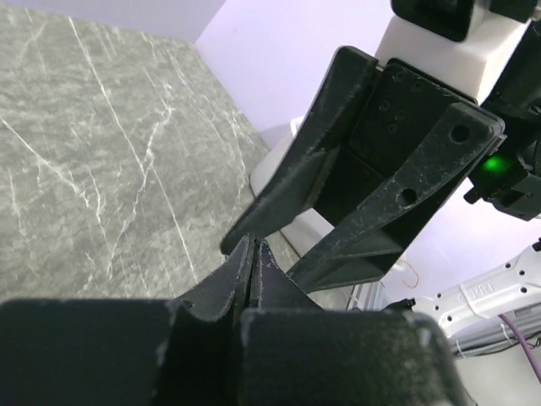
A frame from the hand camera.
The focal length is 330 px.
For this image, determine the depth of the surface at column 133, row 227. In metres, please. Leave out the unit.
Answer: 0.407
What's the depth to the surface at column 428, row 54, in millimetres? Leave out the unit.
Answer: 154
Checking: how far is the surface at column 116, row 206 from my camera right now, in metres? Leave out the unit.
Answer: 0.405
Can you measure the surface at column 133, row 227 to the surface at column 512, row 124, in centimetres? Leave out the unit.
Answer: 38.9
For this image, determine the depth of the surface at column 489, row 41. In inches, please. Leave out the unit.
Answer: 5.5
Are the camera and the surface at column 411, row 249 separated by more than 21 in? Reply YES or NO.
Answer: YES
